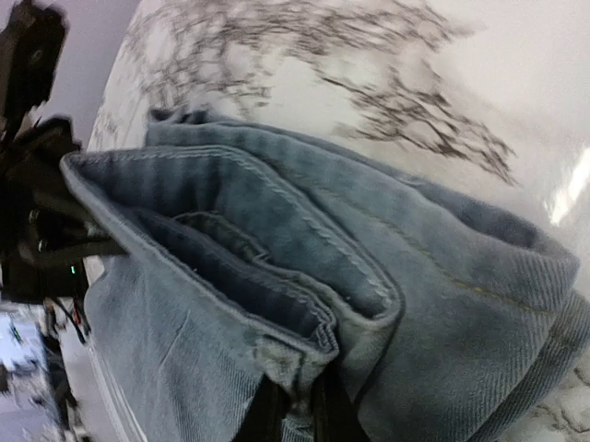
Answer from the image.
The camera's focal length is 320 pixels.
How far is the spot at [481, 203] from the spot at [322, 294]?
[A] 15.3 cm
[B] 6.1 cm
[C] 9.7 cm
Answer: B
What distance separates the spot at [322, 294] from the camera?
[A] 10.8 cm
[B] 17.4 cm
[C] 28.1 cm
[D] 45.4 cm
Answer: A
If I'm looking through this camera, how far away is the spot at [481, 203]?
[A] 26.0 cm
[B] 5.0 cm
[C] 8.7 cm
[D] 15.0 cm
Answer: C
